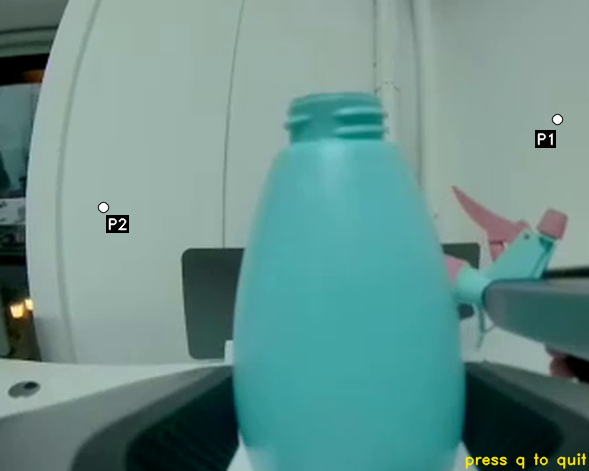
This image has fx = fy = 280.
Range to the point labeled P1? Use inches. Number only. 23.4
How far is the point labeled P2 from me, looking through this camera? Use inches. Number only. 27.2
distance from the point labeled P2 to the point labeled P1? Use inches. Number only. 53.5
